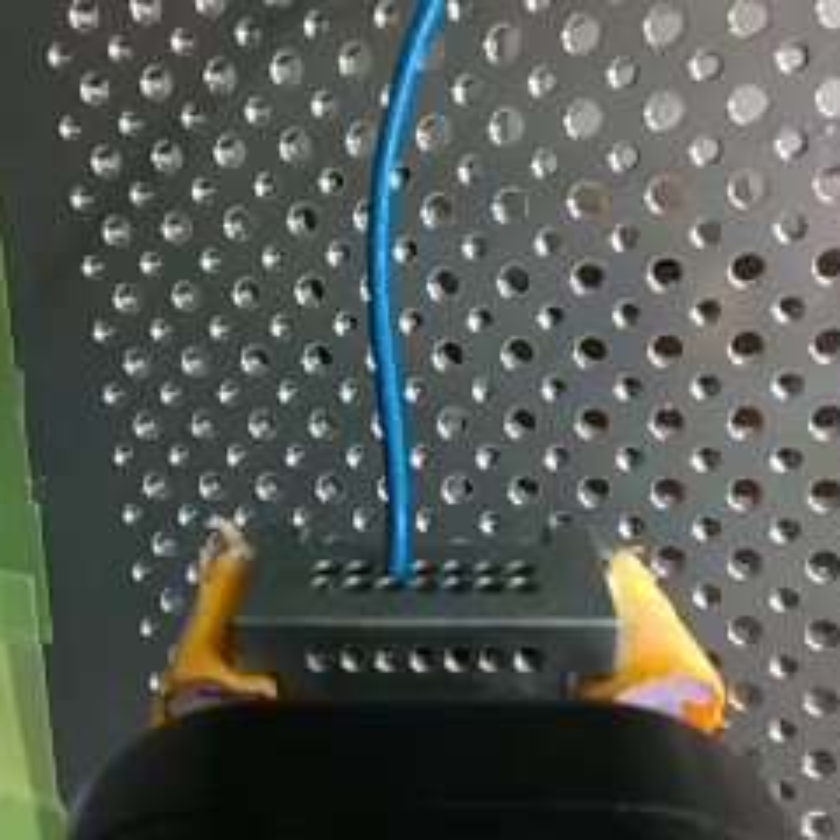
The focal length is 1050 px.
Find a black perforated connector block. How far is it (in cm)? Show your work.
Location: (491, 624)
Opposite edges: (239, 614), (614, 614)
Size in the image = 614 - 239 = 375 px
Real size ≈ 3.8 cm
Depth = focal length * real size / size in the image = 1050 * 3.8 / 375 = 10.6 cm
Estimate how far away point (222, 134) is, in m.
0.299
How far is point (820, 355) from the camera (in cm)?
27.3
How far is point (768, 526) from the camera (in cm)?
28.7
